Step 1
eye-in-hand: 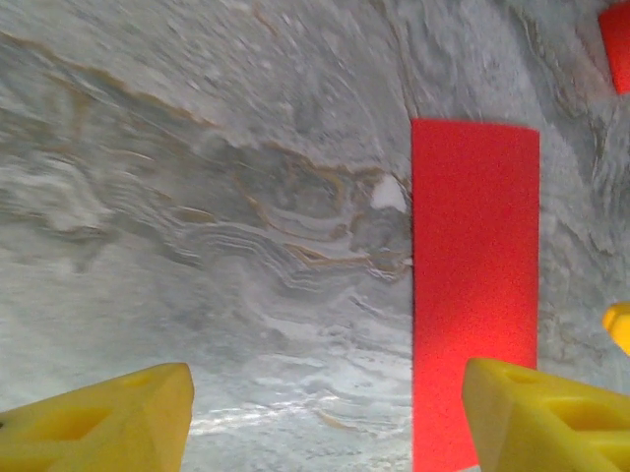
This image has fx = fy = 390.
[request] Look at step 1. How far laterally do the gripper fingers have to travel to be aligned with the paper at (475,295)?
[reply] Right by 89 mm
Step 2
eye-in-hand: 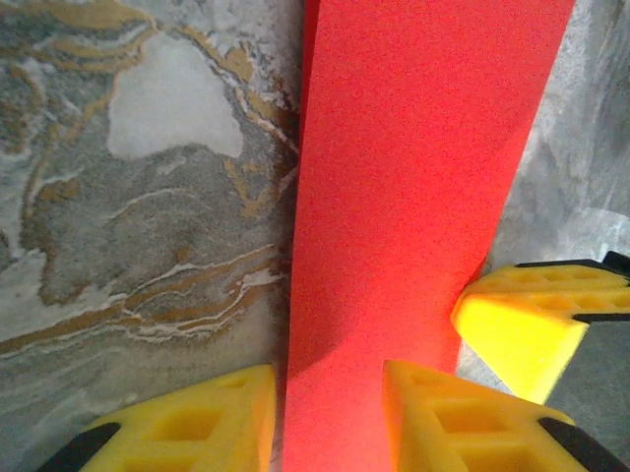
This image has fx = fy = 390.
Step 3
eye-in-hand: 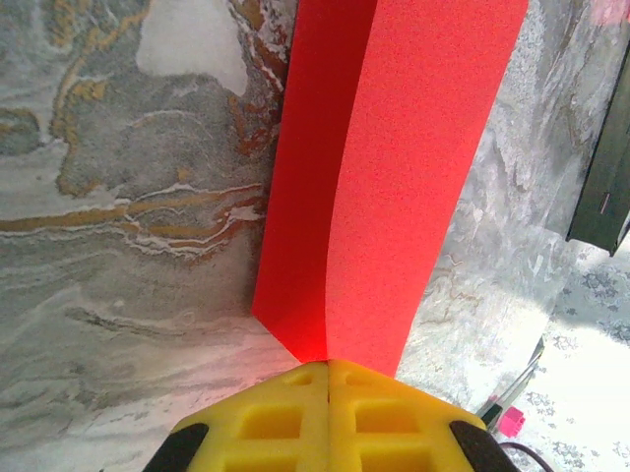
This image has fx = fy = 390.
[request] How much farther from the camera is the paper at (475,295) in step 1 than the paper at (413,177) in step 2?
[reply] 126 mm
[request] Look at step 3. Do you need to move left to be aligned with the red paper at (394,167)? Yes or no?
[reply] No
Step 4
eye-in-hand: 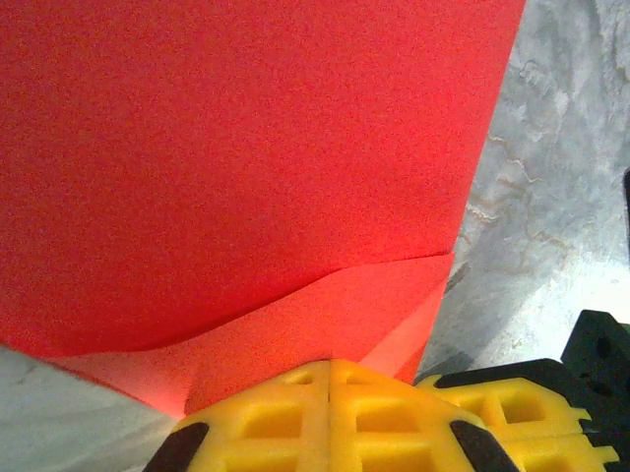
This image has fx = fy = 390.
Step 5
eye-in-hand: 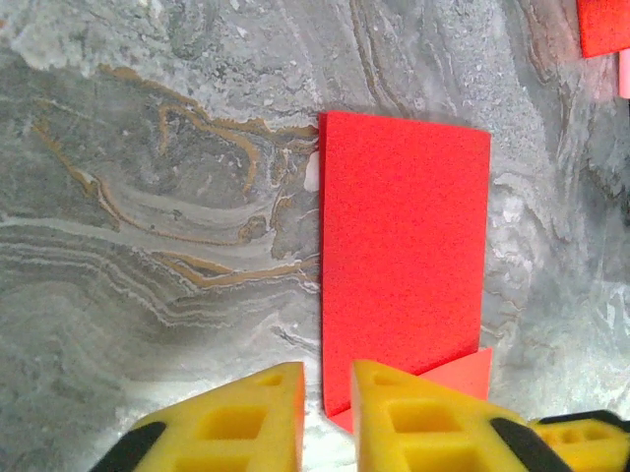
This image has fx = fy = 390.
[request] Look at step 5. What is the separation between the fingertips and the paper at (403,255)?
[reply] Approximately 72 mm
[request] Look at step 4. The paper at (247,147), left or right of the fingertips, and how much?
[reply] Left by 13 mm
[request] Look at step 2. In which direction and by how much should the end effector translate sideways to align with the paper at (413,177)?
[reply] Right by 23 mm
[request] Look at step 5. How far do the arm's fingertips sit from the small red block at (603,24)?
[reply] Approximately 278 mm
